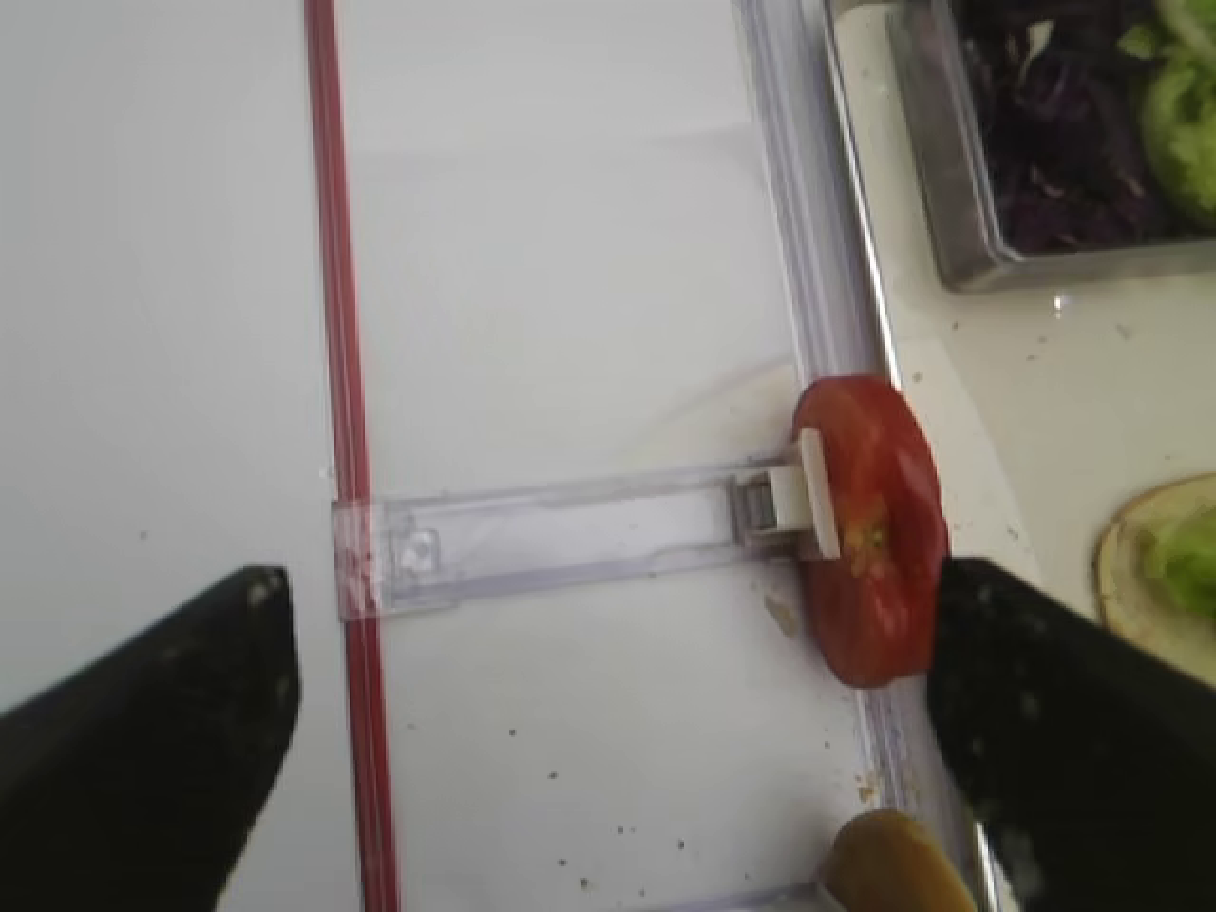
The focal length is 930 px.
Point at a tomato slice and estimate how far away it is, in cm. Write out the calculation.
Position in the image: (871, 599)
Endpoints: (864, 377), (883, 682)
Size in pixels = √((883 − 864)² + (682 − 377)²) = 306 px
Real size ≈ 8.8 cm
Distance from the camera = focal length × real size / size in pixels = 930 × 8.8 / 306 = 26.7 cm
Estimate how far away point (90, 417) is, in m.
0.306
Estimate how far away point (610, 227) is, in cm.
33.8
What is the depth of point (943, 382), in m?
0.336
